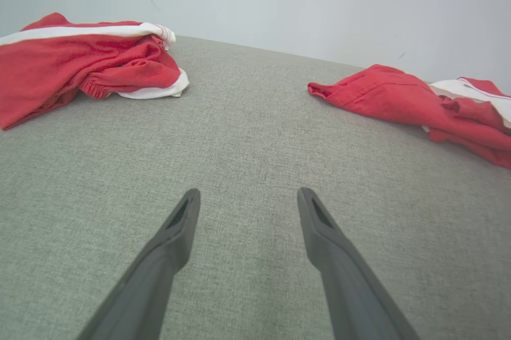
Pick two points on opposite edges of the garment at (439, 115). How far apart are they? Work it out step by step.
True span ~ 4.1 cm
Endpoints: (431, 139), (447, 97)
Span in the image = sqrt((447 - 431)**2 + (139 - 97)**2) = 45 px
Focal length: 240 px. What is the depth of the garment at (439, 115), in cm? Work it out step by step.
Depth = focal length * true span / span in the image = 240 * 4.1 / 45 = 21.9 cm
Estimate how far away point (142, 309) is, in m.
0.06
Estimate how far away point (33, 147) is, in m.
0.19
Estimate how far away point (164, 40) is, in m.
0.24
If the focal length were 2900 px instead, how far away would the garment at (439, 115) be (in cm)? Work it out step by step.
Depth = focal length * true span / span in the image = 2900 * 4.1 / 45 = 264.2 cm
